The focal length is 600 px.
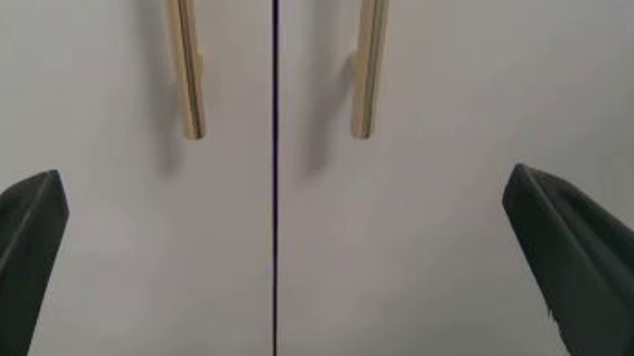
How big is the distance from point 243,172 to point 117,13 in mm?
104

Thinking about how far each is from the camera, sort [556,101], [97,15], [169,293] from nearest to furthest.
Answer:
[97,15] < [556,101] < [169,293]

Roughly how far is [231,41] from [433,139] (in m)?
0.115

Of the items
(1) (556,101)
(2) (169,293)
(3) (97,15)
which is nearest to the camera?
(3) (97,15)

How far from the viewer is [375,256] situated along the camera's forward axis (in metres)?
0.366

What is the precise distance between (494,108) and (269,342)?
0.230 m

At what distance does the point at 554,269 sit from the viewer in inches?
4.52

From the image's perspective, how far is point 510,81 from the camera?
288 millimetres

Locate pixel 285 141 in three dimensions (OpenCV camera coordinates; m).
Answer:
(-0.016, -0.018, 0.298)

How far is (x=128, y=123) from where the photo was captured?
279 millimetres

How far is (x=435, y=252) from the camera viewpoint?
369 millimetres

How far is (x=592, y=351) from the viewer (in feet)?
0.335

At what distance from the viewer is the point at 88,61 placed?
0.836ft

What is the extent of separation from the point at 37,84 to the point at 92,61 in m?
0.030

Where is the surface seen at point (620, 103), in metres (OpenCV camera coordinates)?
(0.144, -0.035, 0.303)

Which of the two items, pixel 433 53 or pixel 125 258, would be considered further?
pixel 125 258

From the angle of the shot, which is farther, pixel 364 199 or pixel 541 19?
pixel 364 199

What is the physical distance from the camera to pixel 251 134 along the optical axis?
292mm

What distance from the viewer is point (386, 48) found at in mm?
269

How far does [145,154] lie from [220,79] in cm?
5.9

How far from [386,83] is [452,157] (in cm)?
6.2

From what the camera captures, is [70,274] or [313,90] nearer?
[313,90]

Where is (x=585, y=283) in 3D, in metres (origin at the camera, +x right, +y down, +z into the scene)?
(0.044, 0.018, 0.104)
